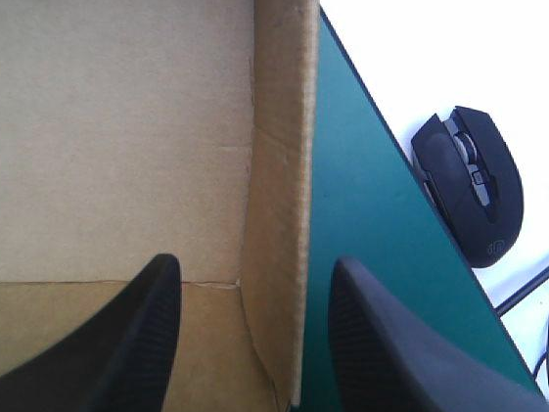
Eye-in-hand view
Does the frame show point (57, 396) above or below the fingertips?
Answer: Below.
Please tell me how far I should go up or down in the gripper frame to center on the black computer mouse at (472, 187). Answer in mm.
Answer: 42 mm down.
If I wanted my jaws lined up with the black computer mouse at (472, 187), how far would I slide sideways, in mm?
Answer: 129 mm to the right.
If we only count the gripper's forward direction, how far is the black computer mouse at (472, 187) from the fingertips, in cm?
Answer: About 16.1 cm.
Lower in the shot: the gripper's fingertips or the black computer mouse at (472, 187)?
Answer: The gripper's fingertips.
